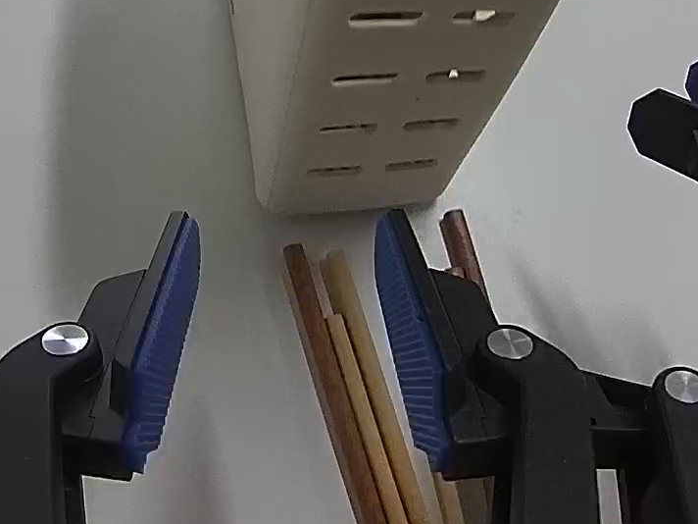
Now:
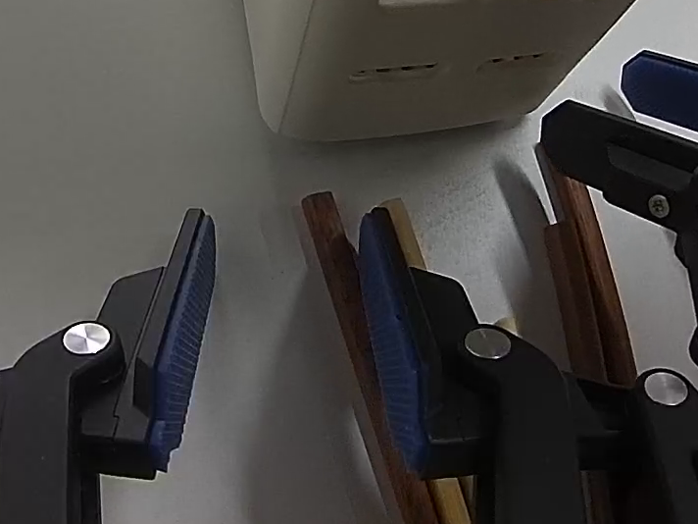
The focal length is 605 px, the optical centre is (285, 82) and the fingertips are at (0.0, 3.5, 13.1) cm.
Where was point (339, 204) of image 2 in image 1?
[308, 255]
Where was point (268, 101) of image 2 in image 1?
[262, 180]
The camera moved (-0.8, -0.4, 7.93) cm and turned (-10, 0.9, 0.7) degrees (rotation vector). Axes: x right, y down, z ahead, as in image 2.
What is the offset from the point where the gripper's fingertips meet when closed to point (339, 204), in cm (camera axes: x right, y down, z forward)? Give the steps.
Match in image 1: (308, 255)
Lens distortion: small
With the camera's turn undone = (308, 255) rotated by (10, -0.9, -0.7) degrees = (299, 145)
Shift in y = 145 - 204 = -59 px
Pixels from centre = 145 - 82 = 63 px
Depth = (focal length * move down - pixels from centre * move ahead) / shift = (605 * (-0.4) - 63 * 7.93) / (-59) = (-242 - 499.59) / (-59) = -741.59 / (-59) = 12.6 cm
Right of the camera = (x - centre x) * depth / focal length = (339 - 285) * 12.6 / 605 = 1.1 cm
Down from the camera = (y - centre y) * depth / focal length = (204 - 82) * 12.6 / 605 = 2.5 cm
From the fingertips = (right, down, depth) - fingertips = (1.1, 2.5, 12.6) - (0.0, 3.5, 13.1) = (1.1, -1.0, -0.5) cm
If I closed now, would that point be between the fingertips? yes
